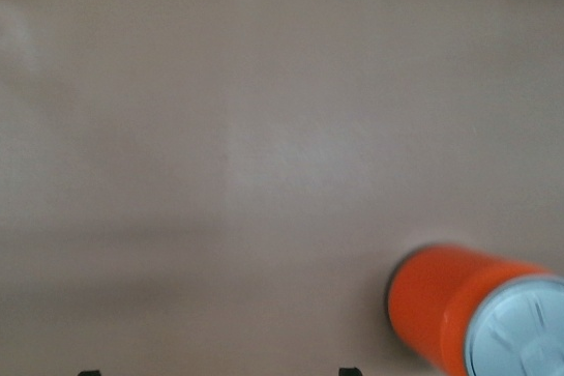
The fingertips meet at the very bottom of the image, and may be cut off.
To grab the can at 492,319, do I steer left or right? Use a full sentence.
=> Relative to the end effector, the can at 492,319 falls on the right.
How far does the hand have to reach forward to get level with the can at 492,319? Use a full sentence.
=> Depth-wise, along the approach, the can at 492,319 lies in front of the fingers by 0.276m.
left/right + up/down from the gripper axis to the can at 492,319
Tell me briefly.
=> You'd move 0.290m to the right and 0.076m down.
